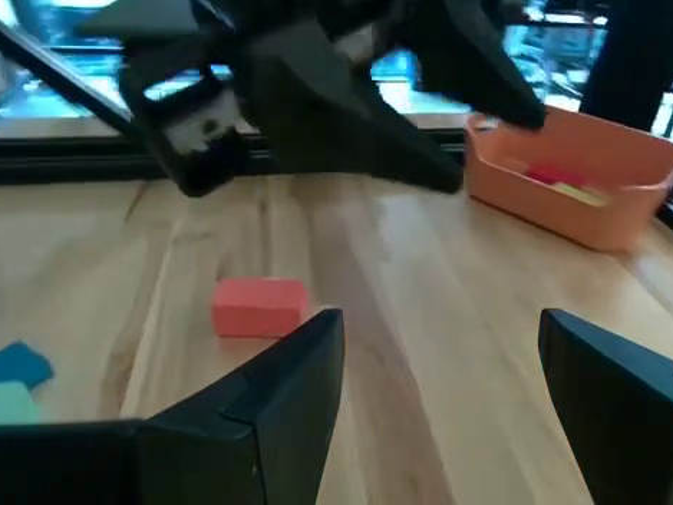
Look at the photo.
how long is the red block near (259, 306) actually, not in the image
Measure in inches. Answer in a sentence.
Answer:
Measured along its longest side, the red block near (259, 306) is about 2.5 inches.
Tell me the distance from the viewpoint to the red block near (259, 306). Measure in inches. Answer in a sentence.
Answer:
The depth of the red block near (259, 306) is 12.2 inches.
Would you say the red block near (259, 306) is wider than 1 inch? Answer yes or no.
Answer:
Yes
